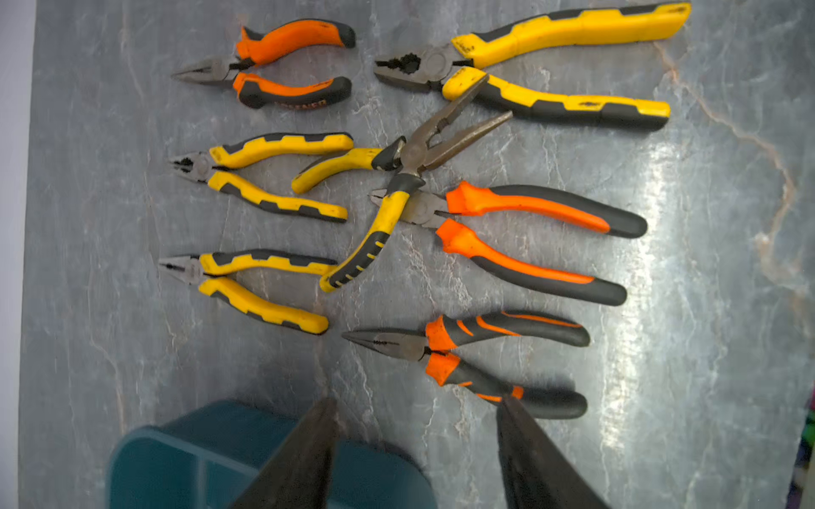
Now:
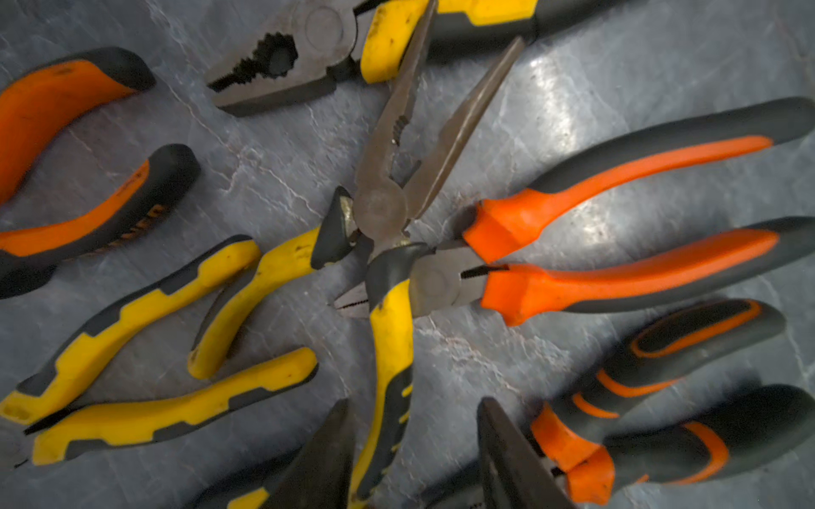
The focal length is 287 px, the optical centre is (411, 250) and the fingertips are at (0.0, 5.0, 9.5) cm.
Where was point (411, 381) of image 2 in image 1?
[383, 243]
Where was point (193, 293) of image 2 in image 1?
[316, 147]
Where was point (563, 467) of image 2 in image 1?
[430, 345]
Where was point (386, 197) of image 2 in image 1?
[419, 150]
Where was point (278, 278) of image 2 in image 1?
[354, 161]
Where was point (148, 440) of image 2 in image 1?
[257, 203]
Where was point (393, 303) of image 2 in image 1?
[395, 198]
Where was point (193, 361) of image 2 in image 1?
[296, 178]
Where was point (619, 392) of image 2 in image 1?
[480, 324]
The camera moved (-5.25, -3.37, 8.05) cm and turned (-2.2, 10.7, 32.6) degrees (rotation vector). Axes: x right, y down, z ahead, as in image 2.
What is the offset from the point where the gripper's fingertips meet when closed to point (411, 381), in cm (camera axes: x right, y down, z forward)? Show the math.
In image 1: (383, 243)
Lens distortion: small
With the camera's turn undone = (383, 243) rotated by (2.2, -10.7, -32.6) degrees = (328, 264)
Parallax in y = 264 − 381 = -117 px
Pixels from centre = 264 − 250 = 14 px
Depth = (focal length × move down − pixels from centre × move ahead) / parallax = (287 × (-3.37) − 14 × 8.05) / (-117) = (-967.19 − 112.7) / (-117) = -1079.89 / (-117) = 9.2 cm
Right of the camera ≈ 0.0 cm
Down from the camera ≈ 4.0 cm
Offset = (right, down, depth) − fingertips = (0.0, 4.0, 9.2) − (0.0, 5.0, 9.5) = (0.0, -1.0, -0.3) cm
Is that point where the fingertips would close? maybe
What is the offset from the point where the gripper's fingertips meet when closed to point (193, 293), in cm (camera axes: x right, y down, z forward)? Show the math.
In image 1: (316, 147)
Lens distortion: small, but non-square pixels can throw off triangulation
Depth ≈ 10.9 cm
Right of the camera = (x − centre x) × depth / focal length = (193 − 411) × 10.9 / 287 = -8.3 cm
Down from the camera = (y − centre y) × depth / focal length = (293 − 250) × 10.9 / 287 = 1.6 cm
Offset = (right, down, depth) − fingertips = (-8.3, 1.6, 10.9) − (0.0, 5.0, 9.5) = (-8.3, -3.4, 1.4) cm
Is that point where the fingertips would close? no
